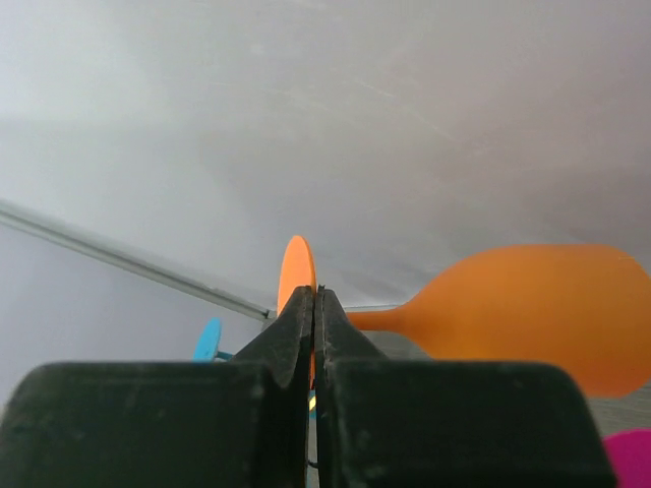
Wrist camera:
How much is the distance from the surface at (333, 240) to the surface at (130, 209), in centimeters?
Straight line: 30.2 centimeters.

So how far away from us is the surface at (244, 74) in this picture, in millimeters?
Roughly 242 millimeters.

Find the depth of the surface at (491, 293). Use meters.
It's about 0.176 meters away.

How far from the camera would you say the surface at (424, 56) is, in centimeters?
19.4 centimeters.

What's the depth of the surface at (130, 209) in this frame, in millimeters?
About 556 millimeters from the camera.

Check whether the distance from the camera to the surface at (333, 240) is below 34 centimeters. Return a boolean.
False

